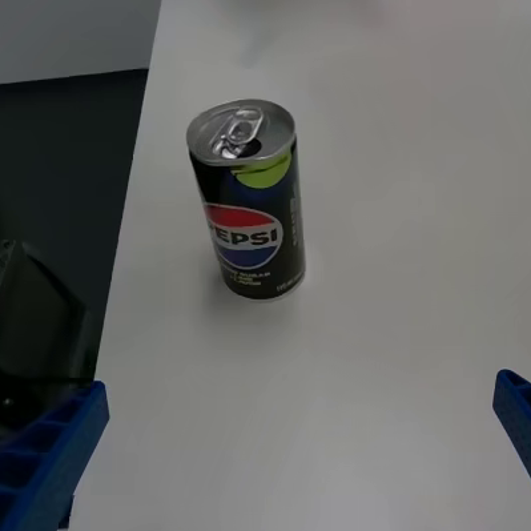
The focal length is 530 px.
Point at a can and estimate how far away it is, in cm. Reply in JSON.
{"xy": [246, 169], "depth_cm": 23.3}
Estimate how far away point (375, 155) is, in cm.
38.8
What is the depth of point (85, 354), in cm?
50.3
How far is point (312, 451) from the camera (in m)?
0.241
